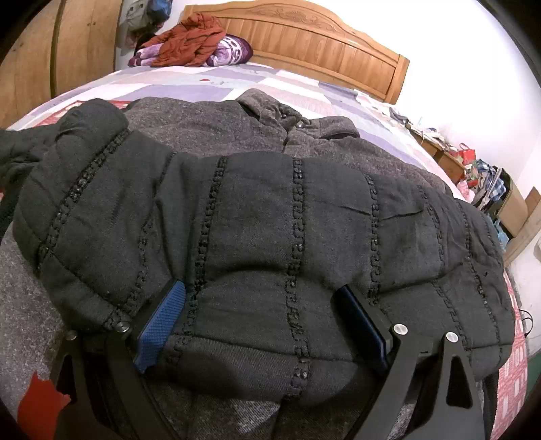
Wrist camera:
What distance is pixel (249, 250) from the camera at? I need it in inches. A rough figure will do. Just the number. 4
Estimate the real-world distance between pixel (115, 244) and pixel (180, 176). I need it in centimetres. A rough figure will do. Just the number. 6
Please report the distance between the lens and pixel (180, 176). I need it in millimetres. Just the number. 122
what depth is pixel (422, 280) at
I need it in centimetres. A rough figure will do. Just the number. 10
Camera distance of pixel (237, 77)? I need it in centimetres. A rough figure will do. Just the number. 75
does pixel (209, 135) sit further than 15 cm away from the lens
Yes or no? yes
